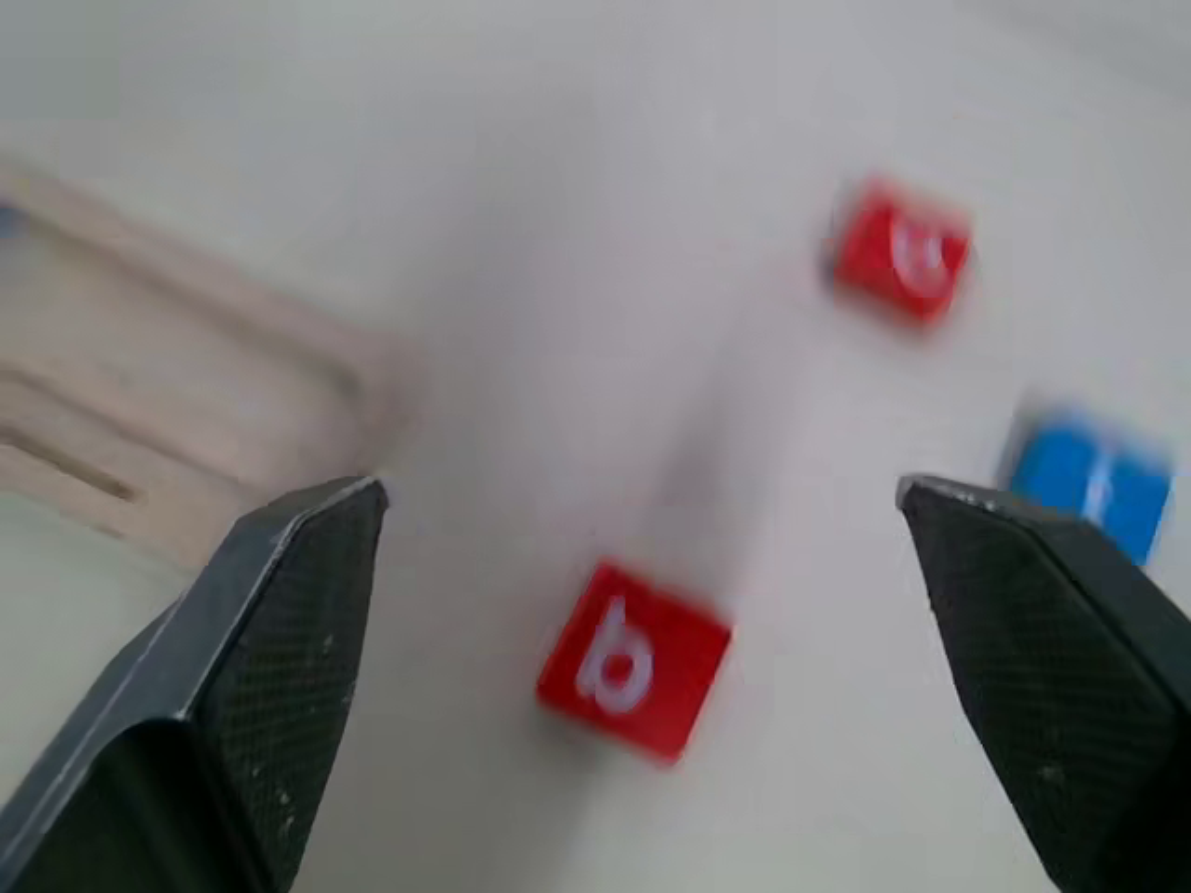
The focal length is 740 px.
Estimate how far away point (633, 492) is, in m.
0.16
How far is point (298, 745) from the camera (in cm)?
7.0
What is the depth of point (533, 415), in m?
0.17
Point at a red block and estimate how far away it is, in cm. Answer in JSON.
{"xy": [629, 668], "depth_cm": 14.2}
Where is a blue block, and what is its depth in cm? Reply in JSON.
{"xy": [1082, 469], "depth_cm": 16.3}
